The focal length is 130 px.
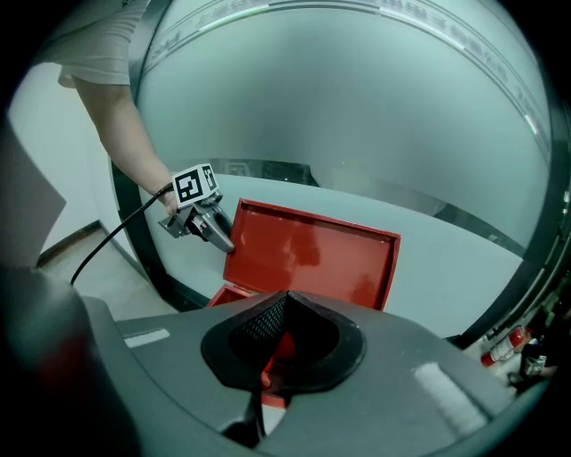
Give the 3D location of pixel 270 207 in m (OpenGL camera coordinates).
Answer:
(-0.035, 0.037, -0.278)

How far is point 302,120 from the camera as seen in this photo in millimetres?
221

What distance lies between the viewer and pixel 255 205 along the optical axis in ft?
0.93

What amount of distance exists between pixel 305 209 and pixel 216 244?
205 millimetres

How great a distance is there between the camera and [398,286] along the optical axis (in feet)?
1.02

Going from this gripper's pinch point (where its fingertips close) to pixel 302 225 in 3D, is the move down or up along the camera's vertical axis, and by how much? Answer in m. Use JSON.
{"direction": "up", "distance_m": 0.053}

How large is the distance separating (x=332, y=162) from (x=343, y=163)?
0.069 feet

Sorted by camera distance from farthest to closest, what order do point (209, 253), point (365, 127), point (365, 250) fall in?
1. point (209, 253)
2. point (365, 250)
3. point (365, 127)

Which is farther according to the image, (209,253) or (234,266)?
(209,253)

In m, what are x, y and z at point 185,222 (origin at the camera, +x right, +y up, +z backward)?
(-0.203, 0.005, -0.229)

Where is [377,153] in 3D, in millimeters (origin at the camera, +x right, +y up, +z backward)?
(173, 137, -212)

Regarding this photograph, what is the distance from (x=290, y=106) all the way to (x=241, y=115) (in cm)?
11.0

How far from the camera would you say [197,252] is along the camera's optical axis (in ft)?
1.45

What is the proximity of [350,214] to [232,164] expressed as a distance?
0.961 feet

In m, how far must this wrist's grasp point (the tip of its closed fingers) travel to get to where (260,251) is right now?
0.19

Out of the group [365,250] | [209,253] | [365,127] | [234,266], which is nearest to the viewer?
[365,127]

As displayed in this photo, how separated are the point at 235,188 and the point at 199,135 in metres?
0.18

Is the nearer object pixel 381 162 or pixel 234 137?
pixel 381 162

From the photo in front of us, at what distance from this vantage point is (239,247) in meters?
0.30

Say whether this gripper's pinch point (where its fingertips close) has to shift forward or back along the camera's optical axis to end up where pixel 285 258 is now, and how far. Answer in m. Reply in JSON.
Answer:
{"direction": "forward", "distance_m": 0.178}

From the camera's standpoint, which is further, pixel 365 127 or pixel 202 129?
pixel 202 129

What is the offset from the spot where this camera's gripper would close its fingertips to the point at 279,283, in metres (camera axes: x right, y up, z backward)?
(-0.010, -0.077, -0.180)

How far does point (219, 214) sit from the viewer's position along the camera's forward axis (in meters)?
0.30

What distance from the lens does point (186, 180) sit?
20.8 centimetres

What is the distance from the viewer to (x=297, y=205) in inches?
11.56

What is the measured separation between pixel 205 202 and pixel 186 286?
1.991 ft

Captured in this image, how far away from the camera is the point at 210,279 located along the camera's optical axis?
47.3 cm
